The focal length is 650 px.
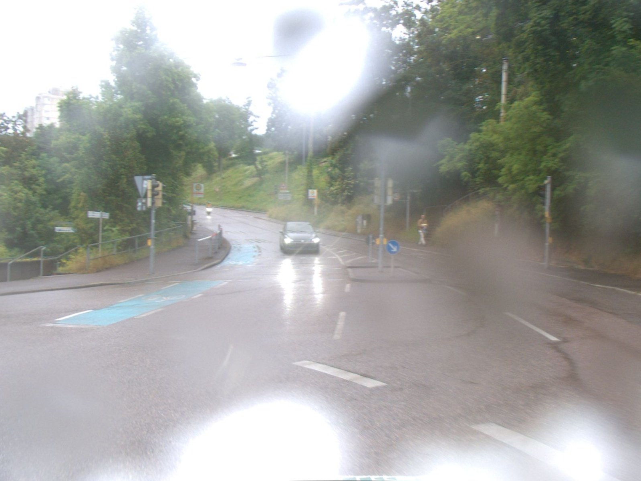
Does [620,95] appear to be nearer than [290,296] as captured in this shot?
No

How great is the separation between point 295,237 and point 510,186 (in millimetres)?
10413

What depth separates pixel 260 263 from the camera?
83.5 feet

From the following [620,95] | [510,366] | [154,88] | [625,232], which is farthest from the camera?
[154,88]

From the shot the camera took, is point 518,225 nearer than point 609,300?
No

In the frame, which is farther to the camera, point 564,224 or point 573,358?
point 564,224

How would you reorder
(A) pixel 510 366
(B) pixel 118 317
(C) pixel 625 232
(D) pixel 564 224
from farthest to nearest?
1. (D) pixel 564 224
2. (C) pixel 625 232
3. (B) pixel 118 317
4. (A) pixel 510 366

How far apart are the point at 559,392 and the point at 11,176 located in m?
78.9

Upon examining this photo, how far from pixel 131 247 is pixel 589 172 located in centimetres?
1779

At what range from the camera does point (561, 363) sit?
25.2ft

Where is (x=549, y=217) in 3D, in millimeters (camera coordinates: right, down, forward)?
(8474, -824, 23692)

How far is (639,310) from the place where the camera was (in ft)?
41.6

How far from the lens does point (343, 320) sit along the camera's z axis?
11.1m

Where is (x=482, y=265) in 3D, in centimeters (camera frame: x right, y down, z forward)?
(627, 94, 2481)

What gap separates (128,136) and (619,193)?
64.4 feet

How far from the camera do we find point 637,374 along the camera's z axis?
23.3ft

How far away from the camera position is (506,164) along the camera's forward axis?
27201mm

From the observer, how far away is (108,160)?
2724 cm

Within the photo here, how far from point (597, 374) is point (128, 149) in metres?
23.5

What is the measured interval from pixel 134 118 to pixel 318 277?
13612mm

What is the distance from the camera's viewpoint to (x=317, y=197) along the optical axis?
235 ft

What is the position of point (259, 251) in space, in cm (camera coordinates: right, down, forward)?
(-298, 49, 3146)

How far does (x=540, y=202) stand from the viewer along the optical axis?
2717 cm
